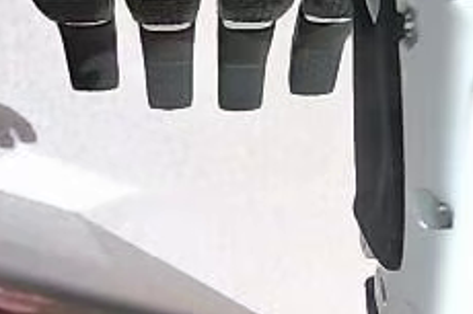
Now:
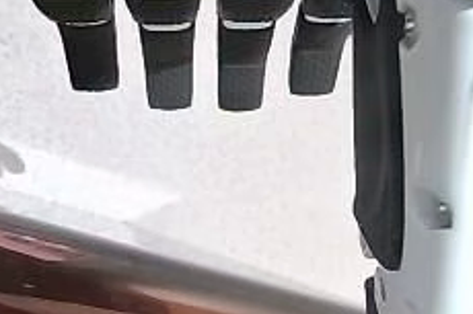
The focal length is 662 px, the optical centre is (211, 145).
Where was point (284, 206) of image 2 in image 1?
[250, 202]
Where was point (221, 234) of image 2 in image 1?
[179, 229]
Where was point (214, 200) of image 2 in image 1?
[175, 193]
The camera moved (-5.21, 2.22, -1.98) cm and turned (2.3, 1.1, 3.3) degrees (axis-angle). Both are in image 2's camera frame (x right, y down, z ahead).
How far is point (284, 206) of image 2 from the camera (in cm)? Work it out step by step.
Same point in image 1: (250, 202)
Lens distortion: small
Corrected for the turn = (250, 202) rotated by (-2.3, -1.1, -3.3) degrees = (241, 227)
Parallax in x = 241 - 284 = -43 px
Pixels from centre = 241 - 211 = 30 px
Depth = (focal length × move right - pixels from centre × move ahead) / parallax = (662 × (-5.21) - 30 × (-1.98)) / (-43) = (-3449.02 - (-59.4)) / (-43) = -3389.62 / (-43) = 78.8 cm
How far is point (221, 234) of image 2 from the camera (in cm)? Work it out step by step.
Same point in image 1: (179, 229)
Lens distortion: small
Corrected for the turn = (179, 229) rotated by (-2.3, -1.1, -3.3) degrees = (172, 258)
Parallax in x = 172 - 221 = -49 px
Pixels from centre = 172 - 211 = -39 px
Depth = (focal length × move right - pixels from centre × move ahead) / parallax = (662 × (-5.21) - (-39) × (-1.98)) / (-49) = (-3449.02 - 77.22) / (-49) = -3526.24 / (-49) = 72.0 cm
